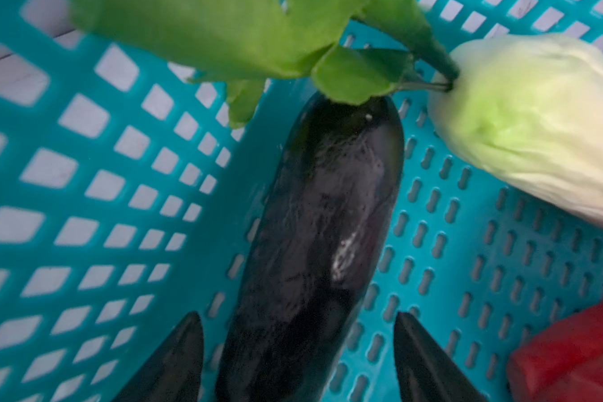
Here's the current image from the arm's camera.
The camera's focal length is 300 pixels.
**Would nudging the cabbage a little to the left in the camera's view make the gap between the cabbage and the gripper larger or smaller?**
smaller

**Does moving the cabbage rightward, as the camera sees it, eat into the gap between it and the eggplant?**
no

